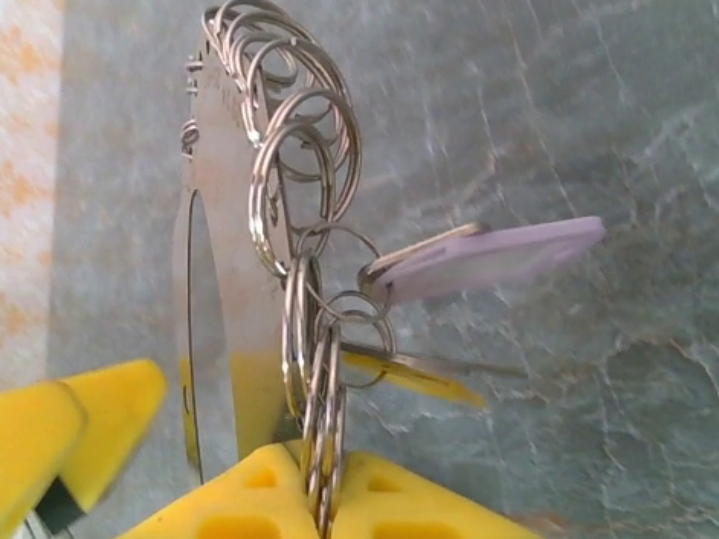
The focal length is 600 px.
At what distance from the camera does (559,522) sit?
0.487 feet

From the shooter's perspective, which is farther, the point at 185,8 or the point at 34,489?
the point at 185,8

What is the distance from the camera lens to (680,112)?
129mm

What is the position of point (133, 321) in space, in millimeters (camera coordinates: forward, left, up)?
(391, 151, -34)

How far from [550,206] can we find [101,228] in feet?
1.28

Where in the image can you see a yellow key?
(428, 376)

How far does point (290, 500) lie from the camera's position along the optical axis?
0.07m

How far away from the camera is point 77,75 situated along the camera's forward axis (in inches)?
20.77

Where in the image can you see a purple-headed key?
[496,258]

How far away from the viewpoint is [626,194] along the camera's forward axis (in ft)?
0.45

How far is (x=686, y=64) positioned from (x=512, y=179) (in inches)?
1.89

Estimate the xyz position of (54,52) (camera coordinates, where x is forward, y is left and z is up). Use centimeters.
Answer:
(63.8, 33.8, 24.0)

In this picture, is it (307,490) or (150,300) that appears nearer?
(307,490)

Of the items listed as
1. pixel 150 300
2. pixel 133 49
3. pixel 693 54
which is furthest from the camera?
pixel 133 49

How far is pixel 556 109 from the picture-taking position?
152mm

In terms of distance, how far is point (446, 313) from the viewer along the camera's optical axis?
17.8 centimetres

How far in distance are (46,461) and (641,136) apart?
0.16m

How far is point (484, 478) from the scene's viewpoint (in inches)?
6.55

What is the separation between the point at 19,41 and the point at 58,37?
42 mm
